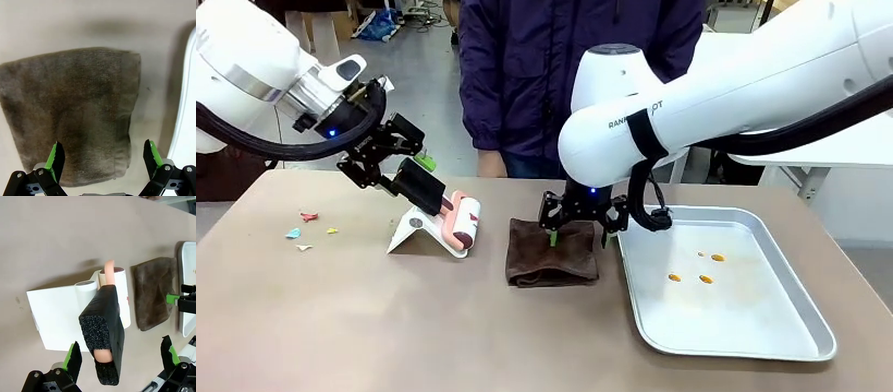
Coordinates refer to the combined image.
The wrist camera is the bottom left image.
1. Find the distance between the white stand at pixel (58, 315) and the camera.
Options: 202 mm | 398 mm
202 mm
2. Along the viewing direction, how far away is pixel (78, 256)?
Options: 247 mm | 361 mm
247 mm
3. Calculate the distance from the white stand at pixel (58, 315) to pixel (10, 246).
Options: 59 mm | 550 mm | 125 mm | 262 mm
125 mm
